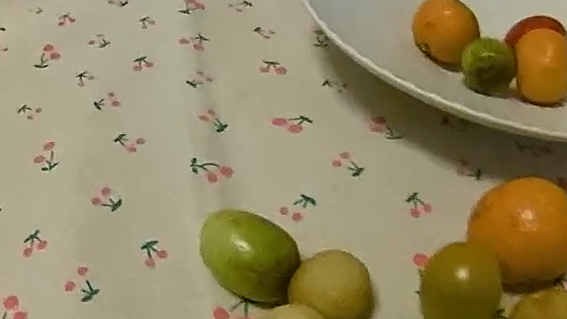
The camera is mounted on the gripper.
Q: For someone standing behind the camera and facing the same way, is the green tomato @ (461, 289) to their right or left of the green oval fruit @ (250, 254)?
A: right
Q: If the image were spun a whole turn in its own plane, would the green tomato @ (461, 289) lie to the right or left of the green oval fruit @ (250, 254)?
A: right
